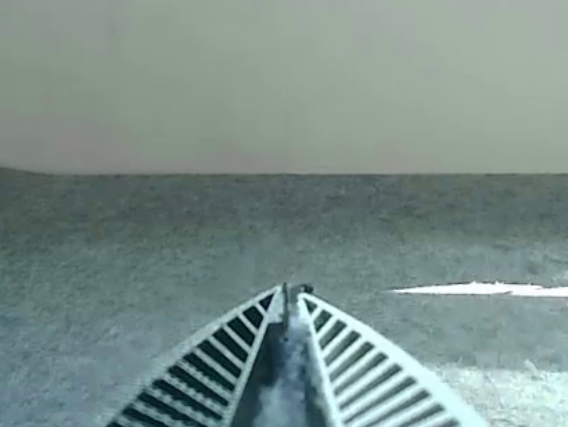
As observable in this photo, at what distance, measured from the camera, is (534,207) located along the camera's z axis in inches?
19.81

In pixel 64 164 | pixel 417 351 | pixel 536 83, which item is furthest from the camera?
pixel 64 164

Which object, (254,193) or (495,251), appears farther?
(254,193)

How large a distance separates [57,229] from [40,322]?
0.380 ft

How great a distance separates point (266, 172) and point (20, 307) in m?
0.239

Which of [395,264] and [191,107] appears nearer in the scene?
[395,264]

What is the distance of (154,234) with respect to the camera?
51.8 cm

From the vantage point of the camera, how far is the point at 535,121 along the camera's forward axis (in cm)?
52.1

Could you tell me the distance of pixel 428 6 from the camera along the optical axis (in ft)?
1.576

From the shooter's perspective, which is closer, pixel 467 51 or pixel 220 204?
pixel 467 51

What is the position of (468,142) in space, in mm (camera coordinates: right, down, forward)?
(162, -62, 541)

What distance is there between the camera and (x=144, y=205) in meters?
0.557

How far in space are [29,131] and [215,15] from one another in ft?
0.727

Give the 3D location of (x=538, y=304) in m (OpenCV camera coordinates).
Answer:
(0.169, 0.060, 0.411)

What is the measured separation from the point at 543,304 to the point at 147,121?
37.0 centimetres

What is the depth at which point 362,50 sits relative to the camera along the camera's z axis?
0.509m

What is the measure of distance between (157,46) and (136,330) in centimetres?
24.5

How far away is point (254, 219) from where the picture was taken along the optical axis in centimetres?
52.4

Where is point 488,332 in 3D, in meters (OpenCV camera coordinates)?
(0.130, 0.075, 0.395)

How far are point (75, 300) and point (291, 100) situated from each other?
23.9cm

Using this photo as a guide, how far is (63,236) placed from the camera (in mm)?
530

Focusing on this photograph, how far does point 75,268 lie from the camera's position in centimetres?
49.1

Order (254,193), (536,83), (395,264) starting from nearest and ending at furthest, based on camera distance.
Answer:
1. (395,264)
2. (536,83)
3. (254,193)
